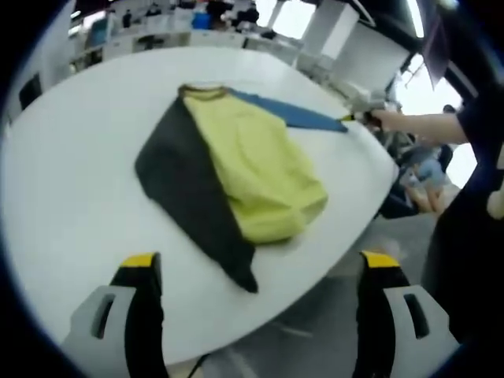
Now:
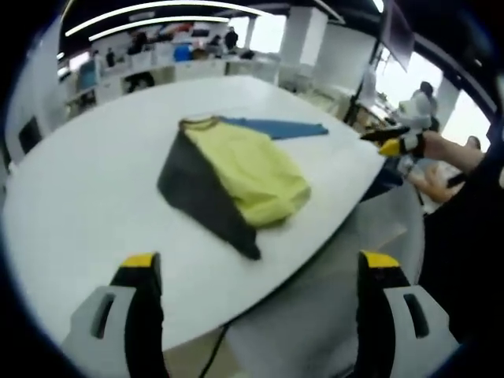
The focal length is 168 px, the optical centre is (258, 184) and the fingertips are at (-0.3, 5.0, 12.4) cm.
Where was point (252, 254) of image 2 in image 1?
[245, 282]
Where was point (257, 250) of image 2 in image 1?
[253, 276]
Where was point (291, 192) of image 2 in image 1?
[304, 200]
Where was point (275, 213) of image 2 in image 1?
[281, 231]
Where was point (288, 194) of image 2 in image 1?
[300, 202]
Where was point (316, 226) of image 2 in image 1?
[325, 247]
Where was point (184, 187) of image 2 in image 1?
[169, 172]
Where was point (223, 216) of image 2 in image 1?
[213, 221]
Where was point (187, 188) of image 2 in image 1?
[172, 174]
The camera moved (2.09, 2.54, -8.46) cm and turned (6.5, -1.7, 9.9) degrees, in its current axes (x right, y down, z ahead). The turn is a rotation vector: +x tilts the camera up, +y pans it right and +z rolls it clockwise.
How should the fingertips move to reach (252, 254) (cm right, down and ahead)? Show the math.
In image 1: (245, 282)
Lens distortion: too large to triangulate
Estimated depth ≈ 23.7 cm
Right of the camera ≈ -0.9 cm
Down from the camera ≈ 10.5 cm
Offset = (right, down, depth) - fingertips = (-0.9, 10.5, 23.7) - (-0.3, 5.0, 12.4) = (-0.6, 5.5, 11.3) cm
Is that point where the fingertips would close? no
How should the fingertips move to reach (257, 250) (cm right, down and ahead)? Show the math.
In image 1: (253, 276)
Lens distortion: too large to triangulate
Estimated depth ≈ 23.5 cm
Right of the camera ≈ -0.1 cm
Down from the camera ≈ 9.8 cm
Offset = (right, down, depth) - fingertips = (-0.1, 9.8, 23.5) - (-0.3, 5.0, 12.4) = (0.2, 4.8, 11.1) cm
Is that point where the fingertips would close? no
